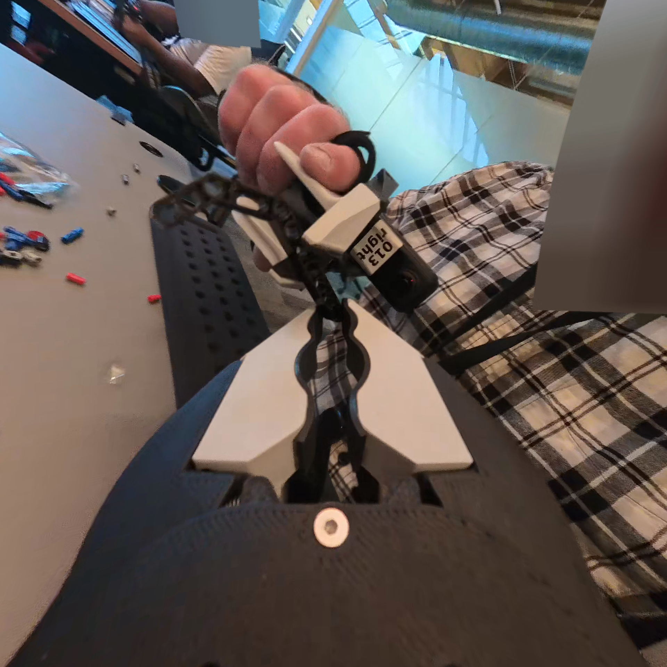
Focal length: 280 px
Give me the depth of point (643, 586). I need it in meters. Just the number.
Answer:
0.160
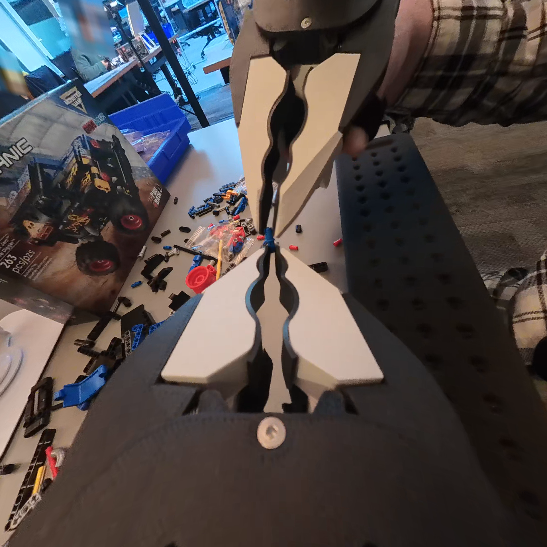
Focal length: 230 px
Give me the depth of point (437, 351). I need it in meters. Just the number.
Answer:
0.157
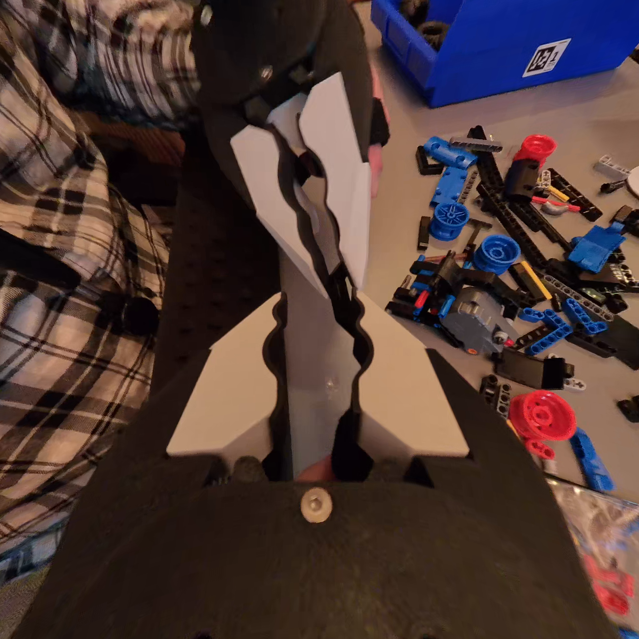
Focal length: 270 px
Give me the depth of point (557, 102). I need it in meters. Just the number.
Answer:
0.336
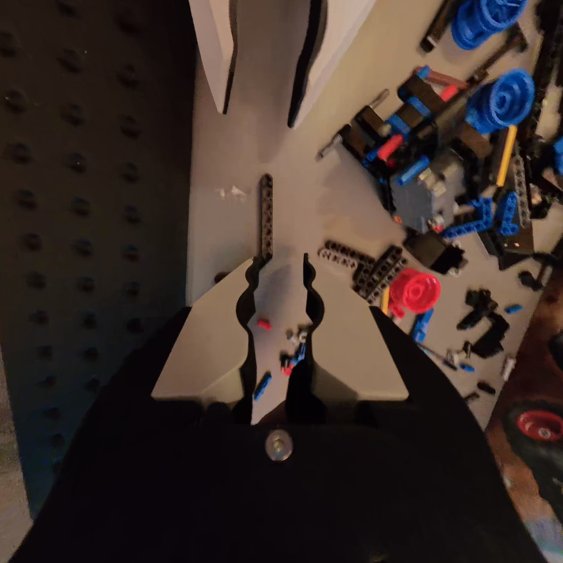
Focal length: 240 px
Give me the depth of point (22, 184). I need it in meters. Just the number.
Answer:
0.118
